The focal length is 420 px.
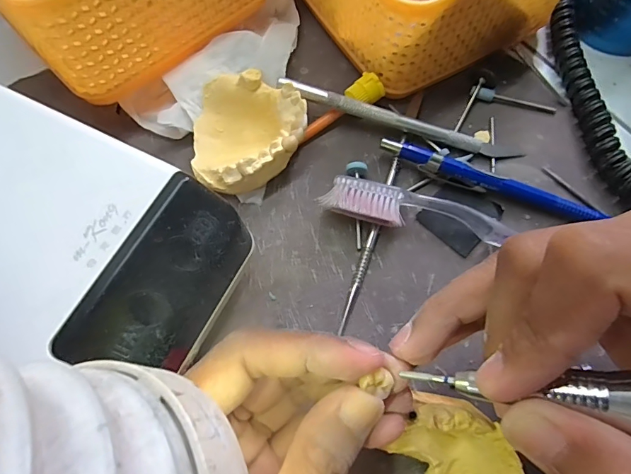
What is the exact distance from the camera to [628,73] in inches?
9.85

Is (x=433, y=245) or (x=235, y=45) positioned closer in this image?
(x=433, y=245)

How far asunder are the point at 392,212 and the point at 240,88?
10.6cm

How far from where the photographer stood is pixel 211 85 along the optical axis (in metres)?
0.22

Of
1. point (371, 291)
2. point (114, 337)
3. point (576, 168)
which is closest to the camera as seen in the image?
point (114, 337)

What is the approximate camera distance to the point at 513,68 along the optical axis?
0.814ft

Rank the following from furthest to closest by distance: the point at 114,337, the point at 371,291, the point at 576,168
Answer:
the point at 576,168 → the point at 371,291 → the point at 114,337

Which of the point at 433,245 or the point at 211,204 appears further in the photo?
the point at 433,245

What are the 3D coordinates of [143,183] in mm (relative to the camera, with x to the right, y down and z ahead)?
(-62, -19, 150)

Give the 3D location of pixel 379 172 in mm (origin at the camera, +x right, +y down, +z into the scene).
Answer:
(35, -35, 227)

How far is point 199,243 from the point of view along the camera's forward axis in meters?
0.15

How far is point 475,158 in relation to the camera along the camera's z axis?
22.8cm

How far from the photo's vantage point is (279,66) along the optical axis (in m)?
0.23

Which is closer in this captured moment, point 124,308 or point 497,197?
point 124,308

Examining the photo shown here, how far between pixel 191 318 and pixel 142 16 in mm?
147

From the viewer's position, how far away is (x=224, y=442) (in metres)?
0.08

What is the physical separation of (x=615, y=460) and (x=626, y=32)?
0.26 m

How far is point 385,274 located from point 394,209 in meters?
0.03

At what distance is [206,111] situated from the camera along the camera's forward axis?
0.23 metres

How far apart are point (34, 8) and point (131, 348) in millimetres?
140

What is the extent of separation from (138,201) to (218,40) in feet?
0.43

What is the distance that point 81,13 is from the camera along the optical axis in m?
0.18

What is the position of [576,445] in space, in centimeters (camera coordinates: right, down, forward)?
(6.0, 4.8, 9.5)
